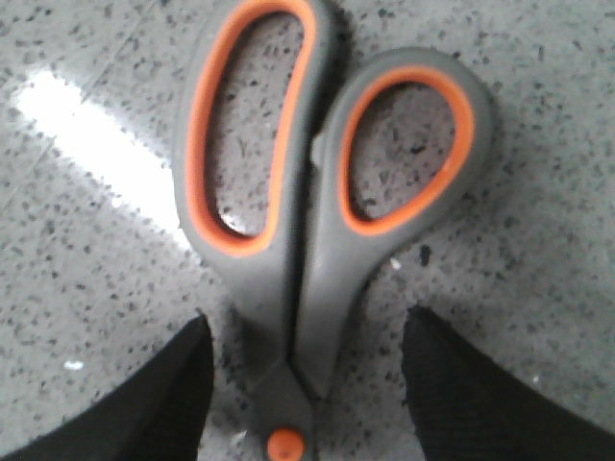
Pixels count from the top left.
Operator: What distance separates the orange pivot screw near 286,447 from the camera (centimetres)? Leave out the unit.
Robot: 12.8
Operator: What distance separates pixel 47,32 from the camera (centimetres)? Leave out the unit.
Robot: 12.5
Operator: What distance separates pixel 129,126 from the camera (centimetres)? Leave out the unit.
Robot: 12.7
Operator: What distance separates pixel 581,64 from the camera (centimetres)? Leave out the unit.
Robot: 12.3
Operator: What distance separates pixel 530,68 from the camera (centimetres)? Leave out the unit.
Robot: 12.4
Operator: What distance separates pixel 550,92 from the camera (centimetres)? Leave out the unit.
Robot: 12.4
